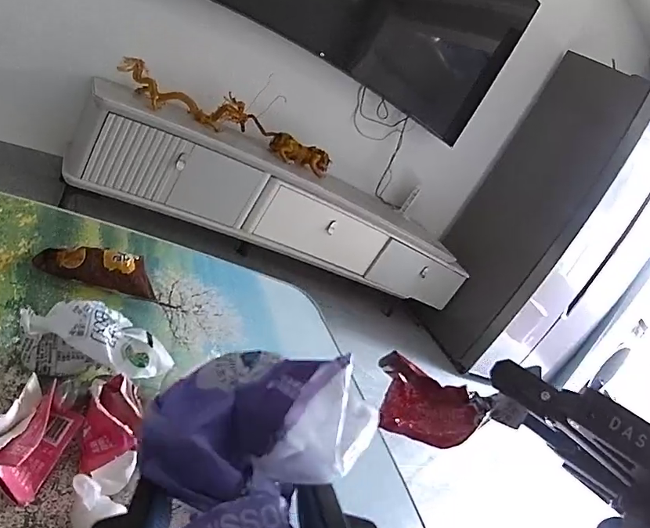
Compare the depth of the spot at column 188, row 316 and the spot at column 334, row 297. Which is farther? Use a full sentence. Answer: Given the spot at column 188, row 316 and the spot at column 334, row 297, the farther one from the lens is the spot at column 334, row 297.
closer one? the spot at column 112, row 50 / the spot at column 567, row 105
Use a full sentence. Answer: From the camera's viewpoint, the closer of the spot at column 112, row 50 and the spot at column 567, row 105 is the spot at column 112, row 50.
distance the spot at column 567, row 105 and the spot at column 200, row 143
Use centimeters. Use a full sentence. Answer: The straight-line distance between the spot at column 567, row 105 and the spot at column 200, row 143 is 186 cm.
Guess how far the spot at column 200, row 143 is from the lens. Use centimeters. Use a full sentence. Answer: The spot at column 200, row 143 appears at a camera distance of 145 cm.
At what distance from the camera does the spot at column 166, row 150 appear? Use centimeters. Use a full sentence. Answer: From where the picture was taken, the spot at column 166, row 150 is about 142 cm away.
Tell me how far into the scene the spot at column 356, row 43 sits, measured from the camera. Use centimeters. Use a full sentence. Answer: The estimated depth of the spot at column 356, row 43 from the camera is 174 cm.
The spot at column 188, row 316 to the spot at column 334, row 297, how far? Use centimeters. Use a full sentence. Answer: A straight line from the spot at column 188, row 316 to the spot at column 334, row 297 would be 164 cm long.
